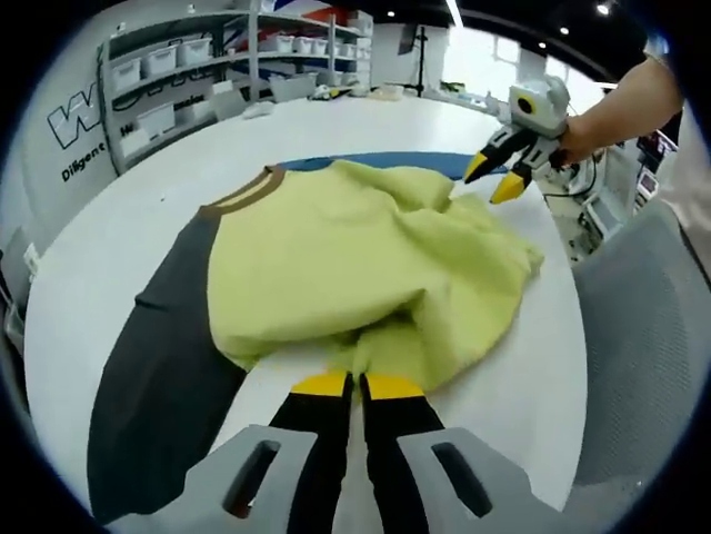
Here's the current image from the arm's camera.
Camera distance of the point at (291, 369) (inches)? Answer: 5.2 inches.
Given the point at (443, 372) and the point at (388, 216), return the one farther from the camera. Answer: The point at (388, 216).
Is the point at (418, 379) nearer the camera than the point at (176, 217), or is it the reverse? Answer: The point at (418, 379).
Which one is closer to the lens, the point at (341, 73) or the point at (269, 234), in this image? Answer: The point at (269, 234).
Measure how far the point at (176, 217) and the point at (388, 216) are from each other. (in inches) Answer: 11.0 inches.
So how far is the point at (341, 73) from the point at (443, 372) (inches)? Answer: 176.2 inches.
